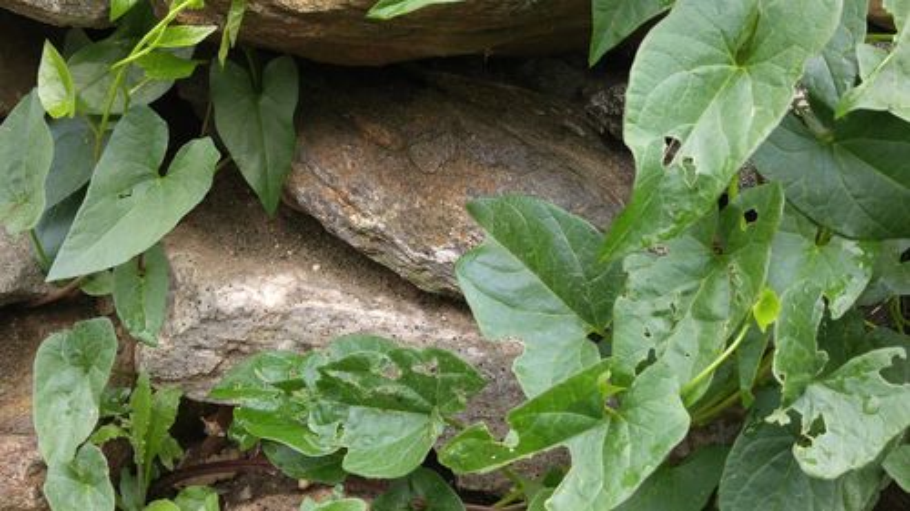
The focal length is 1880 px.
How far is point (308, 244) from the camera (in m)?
1.047
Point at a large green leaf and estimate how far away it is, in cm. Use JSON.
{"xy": [586, 435], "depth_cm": 78.6}
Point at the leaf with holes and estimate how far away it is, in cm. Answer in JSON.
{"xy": [539, 286], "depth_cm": 85.9}
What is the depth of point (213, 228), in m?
1.064
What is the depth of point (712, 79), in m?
0.750
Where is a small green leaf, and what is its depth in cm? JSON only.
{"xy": [133, 195], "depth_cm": 96.5}
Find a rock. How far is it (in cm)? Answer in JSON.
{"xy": [439, 162], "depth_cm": 101.6}
